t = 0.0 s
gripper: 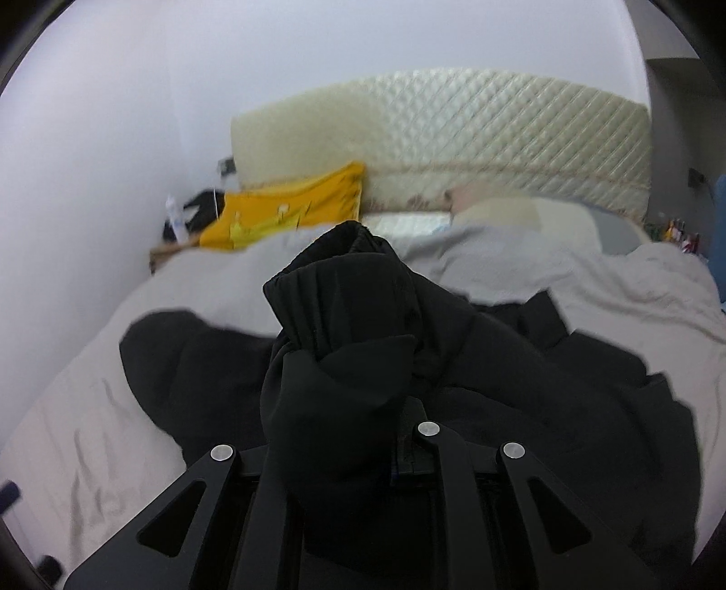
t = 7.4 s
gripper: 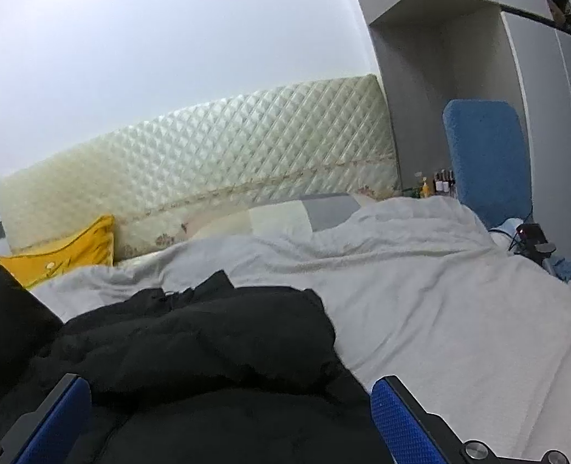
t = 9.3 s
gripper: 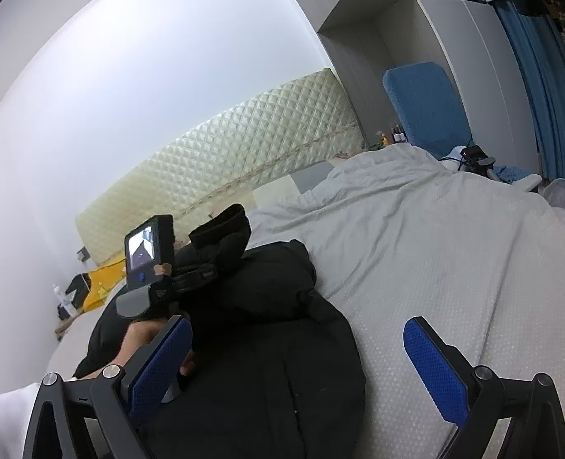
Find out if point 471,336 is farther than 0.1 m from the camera yep
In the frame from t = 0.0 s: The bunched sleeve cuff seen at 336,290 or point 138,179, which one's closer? The bunched sleeve cuff seen at 336,290 is closer.
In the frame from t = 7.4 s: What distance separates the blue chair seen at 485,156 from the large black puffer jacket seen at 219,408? I get 1.006 m.
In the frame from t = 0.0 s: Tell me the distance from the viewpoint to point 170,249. Looks like 1.003 m.
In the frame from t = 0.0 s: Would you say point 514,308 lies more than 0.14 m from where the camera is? yep
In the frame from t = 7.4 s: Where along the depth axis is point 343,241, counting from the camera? Somewhere near 0.773 m.
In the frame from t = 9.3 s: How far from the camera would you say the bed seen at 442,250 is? Roughly 0.346 m.
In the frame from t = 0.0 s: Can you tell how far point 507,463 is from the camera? That's 0.061 m.
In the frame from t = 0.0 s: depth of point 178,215 Point 178,215 sits about 0.937 m away.
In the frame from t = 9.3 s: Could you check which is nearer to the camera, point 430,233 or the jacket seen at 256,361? The jacket seen at 256,361, it seems.
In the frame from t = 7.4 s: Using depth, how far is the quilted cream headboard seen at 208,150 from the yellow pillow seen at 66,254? Approximately 0.654 m.
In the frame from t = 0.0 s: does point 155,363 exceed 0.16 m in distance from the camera yep
